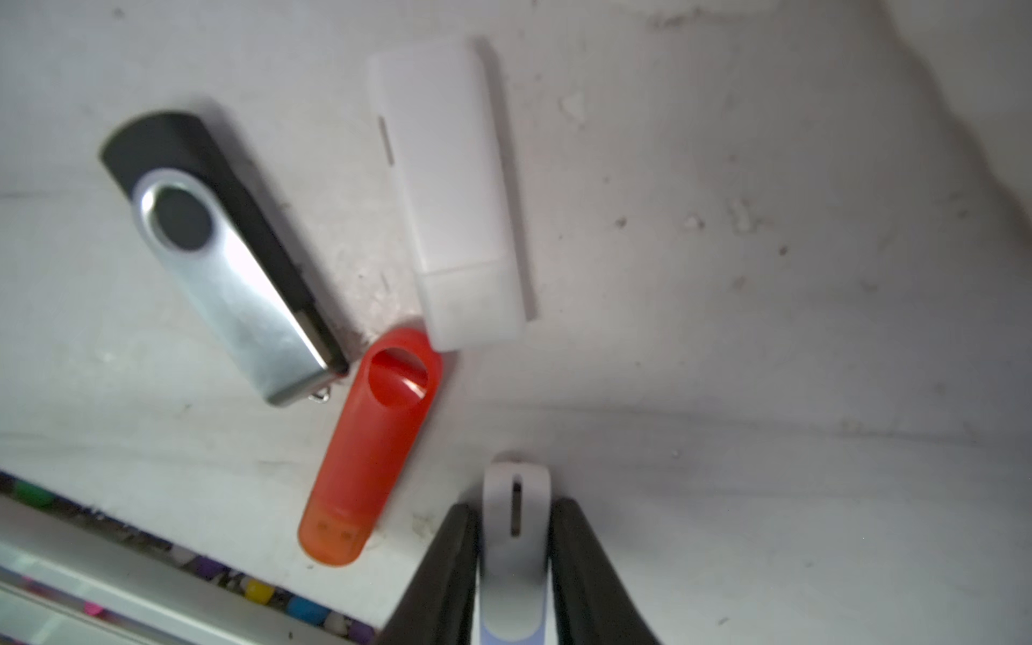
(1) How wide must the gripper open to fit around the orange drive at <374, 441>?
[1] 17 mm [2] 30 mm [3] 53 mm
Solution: [1]
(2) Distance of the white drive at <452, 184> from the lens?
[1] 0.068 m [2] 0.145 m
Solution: [1]
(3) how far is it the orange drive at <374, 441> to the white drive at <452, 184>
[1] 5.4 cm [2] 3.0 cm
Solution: [1]
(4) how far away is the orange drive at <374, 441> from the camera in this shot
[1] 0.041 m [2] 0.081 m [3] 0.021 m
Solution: [2]
